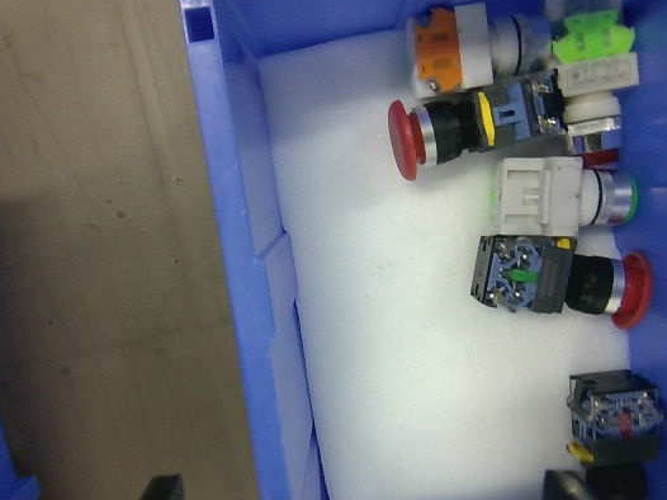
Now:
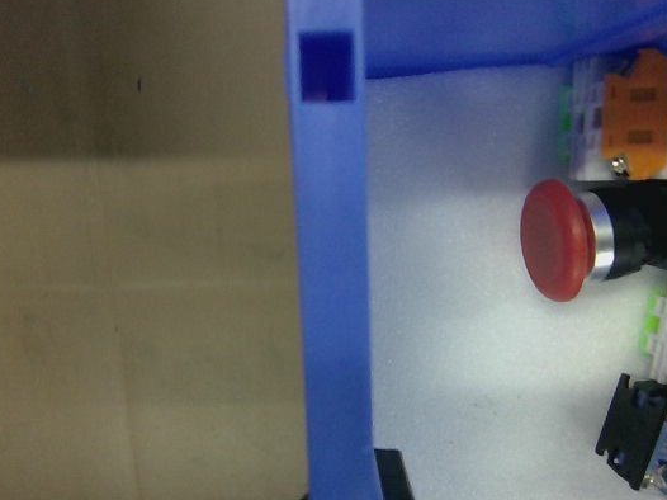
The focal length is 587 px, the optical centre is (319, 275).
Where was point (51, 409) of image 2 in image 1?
out of view
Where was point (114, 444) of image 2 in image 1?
out of view
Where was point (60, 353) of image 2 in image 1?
out of view
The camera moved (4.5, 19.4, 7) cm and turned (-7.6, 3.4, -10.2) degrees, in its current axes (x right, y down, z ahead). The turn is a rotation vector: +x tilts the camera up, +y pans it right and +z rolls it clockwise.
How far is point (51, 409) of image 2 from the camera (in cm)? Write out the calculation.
Same point in image 1: out of view, so can't triangulate
Depth ≈ 36.1 cm
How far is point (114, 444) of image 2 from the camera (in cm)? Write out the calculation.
Same point in image 1: out of view, so can't triangulate
Depth ≈ 36.7 cm
